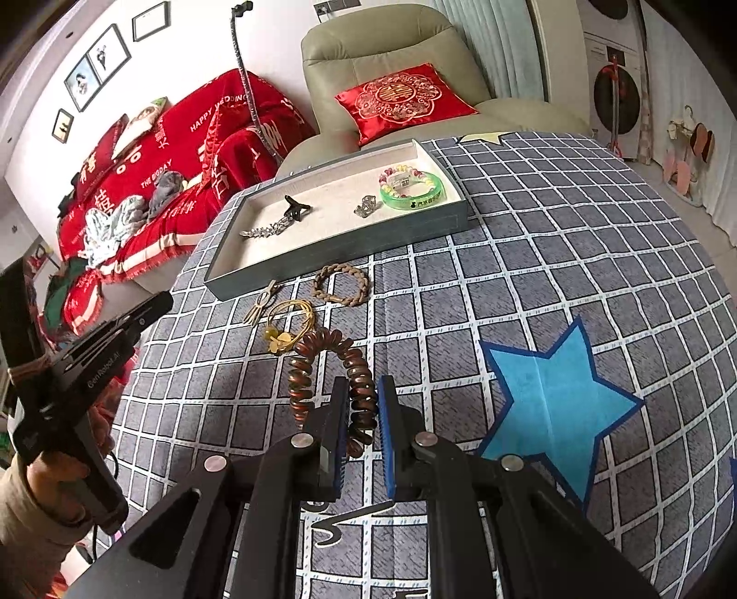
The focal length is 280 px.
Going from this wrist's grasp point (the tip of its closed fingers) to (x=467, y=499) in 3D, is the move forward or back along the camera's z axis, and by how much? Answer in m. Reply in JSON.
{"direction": "back", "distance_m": 0.078}

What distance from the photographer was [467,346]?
0.617 feet

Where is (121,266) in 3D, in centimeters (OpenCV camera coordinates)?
(-124.9, -25.2, 107.3)

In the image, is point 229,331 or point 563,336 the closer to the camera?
point 563,336

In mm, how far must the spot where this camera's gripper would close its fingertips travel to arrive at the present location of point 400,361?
74

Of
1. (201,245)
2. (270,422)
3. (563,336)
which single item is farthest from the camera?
(201,245)

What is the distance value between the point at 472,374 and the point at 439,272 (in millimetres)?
98

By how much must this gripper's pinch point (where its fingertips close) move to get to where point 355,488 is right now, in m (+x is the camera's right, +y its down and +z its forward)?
(-0.004, 0.071, 0.023)

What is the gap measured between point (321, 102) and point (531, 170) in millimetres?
1070

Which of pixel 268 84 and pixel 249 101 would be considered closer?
pixel 249 101

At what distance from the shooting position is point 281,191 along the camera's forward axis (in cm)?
41.4

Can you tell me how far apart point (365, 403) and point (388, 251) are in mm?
188

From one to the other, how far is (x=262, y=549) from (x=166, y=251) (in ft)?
4.335

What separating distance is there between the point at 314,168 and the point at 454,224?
0.840ft

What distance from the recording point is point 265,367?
23.0cm

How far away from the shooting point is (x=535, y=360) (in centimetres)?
16.3

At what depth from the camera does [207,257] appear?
389 mm

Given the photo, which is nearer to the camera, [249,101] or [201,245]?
[201,245]

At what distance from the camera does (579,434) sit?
12.4 cm

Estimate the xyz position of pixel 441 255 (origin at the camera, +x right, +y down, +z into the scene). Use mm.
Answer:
(73, -53, 246)

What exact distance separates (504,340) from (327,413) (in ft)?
0.478

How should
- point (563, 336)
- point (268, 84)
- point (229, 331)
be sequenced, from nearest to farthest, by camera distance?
1. point (563, 336)
2. point (229, 331)
3. point (268, 84)

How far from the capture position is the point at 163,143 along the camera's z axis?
1.150 m

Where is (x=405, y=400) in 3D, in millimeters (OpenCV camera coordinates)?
(29, 56, 178)

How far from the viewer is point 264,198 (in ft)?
1.377

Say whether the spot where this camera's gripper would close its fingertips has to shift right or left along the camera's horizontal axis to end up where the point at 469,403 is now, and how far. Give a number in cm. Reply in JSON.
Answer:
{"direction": "right", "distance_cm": 6.8}

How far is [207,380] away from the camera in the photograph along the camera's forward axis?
0.243 meters
